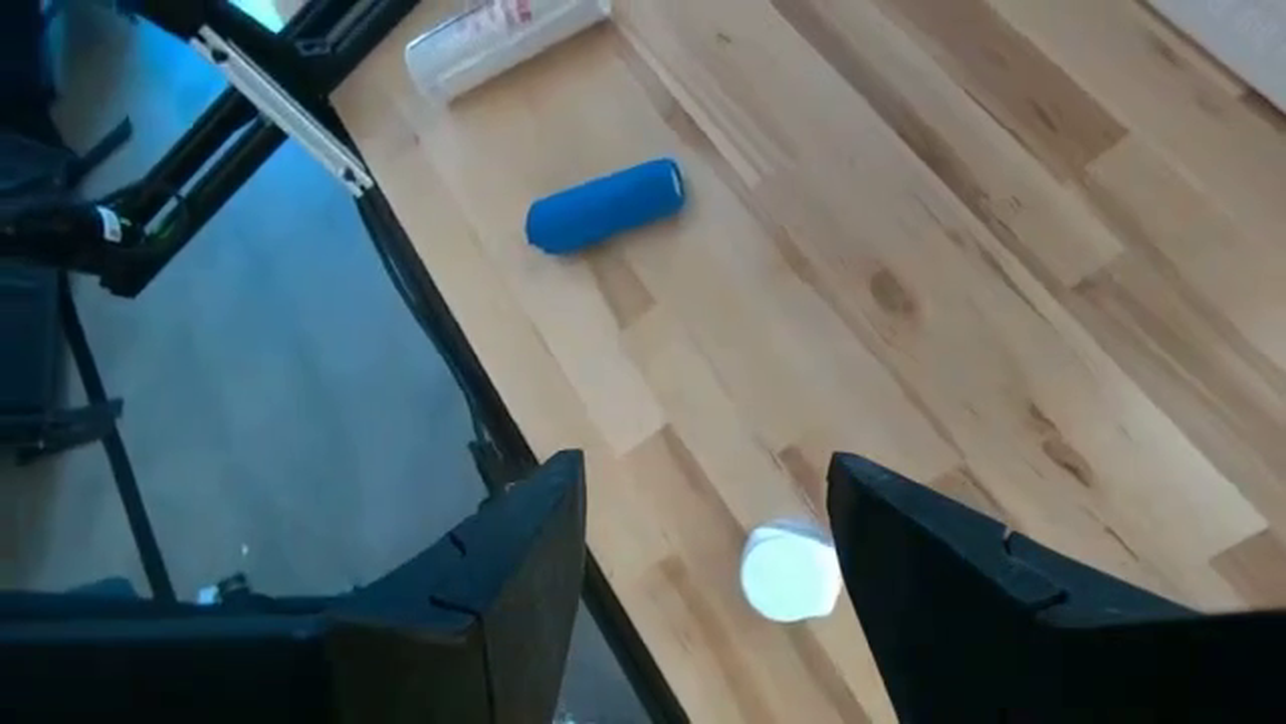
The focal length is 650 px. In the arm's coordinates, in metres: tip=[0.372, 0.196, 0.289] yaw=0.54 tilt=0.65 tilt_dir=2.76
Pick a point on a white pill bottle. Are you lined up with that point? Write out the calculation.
White pill bottle: pixel (790, 574)
Going straight down, the gripper lands at: (885, 462)
Offset right in the image ≈ -0.039 m
Offset up in the image ≈ -0.053 m
Image right, in the arm's axes = (cos(yaw), sin(yaw)) = (cos(0.54), sin(0.54)) = (0.858, 0.514)
Image up, in the arm's axes = (-sin(yaw), cos(yaw)) = (-0.514, 0.858)
Move = offset right * image right + offset up * image up = -0.039 * (0.858, 0.514) + (-0.053) * (-0.514, 0.858) = (-0.006, -0.066) m
New position = tip + move = (0.372, 0.196) + (-0.006, -0.066) = (0.366, 0.130) m
Distance to move = sqrt((-0.006)^2 + (-0.066)^2) = 0.066 m
Lined up (within 0.02 m)? 0.066 >= 0.02, so no
